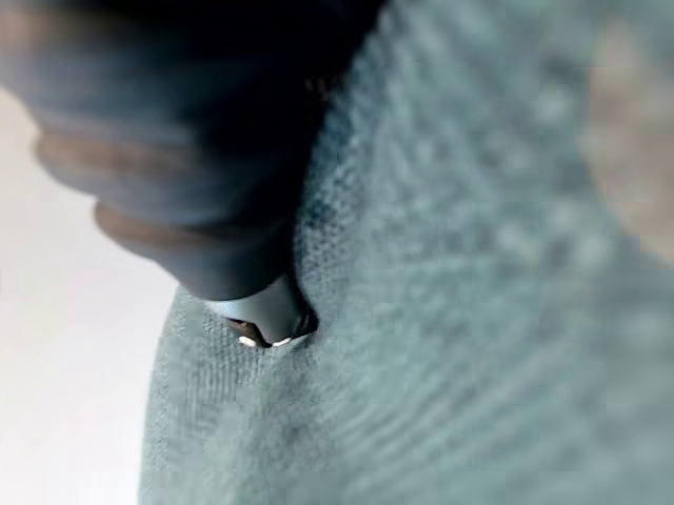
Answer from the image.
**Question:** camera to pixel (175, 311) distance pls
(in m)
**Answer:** That's 0.101m.

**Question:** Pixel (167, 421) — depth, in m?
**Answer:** About 0.099m.

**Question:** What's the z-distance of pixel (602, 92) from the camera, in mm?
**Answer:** About 32mm.

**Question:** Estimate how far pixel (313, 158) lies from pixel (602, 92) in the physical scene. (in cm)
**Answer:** Looks like 4.1cm.

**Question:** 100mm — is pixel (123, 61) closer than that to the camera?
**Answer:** yes

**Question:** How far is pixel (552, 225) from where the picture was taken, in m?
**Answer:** 0.035m.

